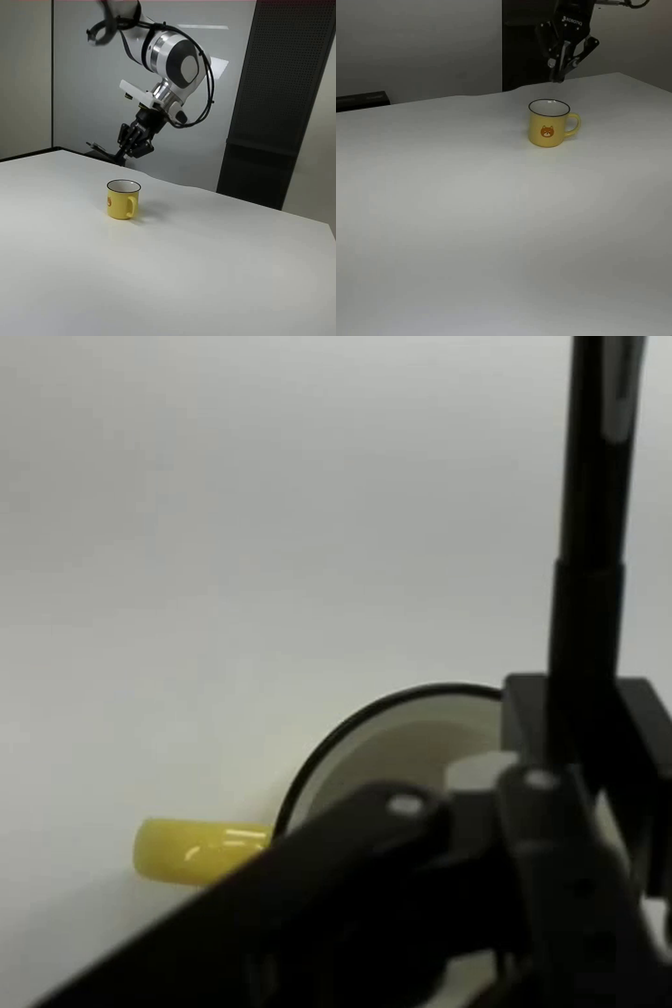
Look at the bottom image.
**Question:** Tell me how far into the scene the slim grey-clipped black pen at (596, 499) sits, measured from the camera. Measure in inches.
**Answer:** about 5.4 in

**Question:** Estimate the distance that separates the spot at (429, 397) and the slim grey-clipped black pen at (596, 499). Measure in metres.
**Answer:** about 0.216 m

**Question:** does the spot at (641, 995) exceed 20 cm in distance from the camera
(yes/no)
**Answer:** no

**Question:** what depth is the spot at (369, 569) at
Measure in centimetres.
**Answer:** about 32.7 cm

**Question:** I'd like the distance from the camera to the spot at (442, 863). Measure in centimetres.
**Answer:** about 11.9 cm

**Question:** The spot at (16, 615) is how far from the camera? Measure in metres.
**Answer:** about 0.305 m

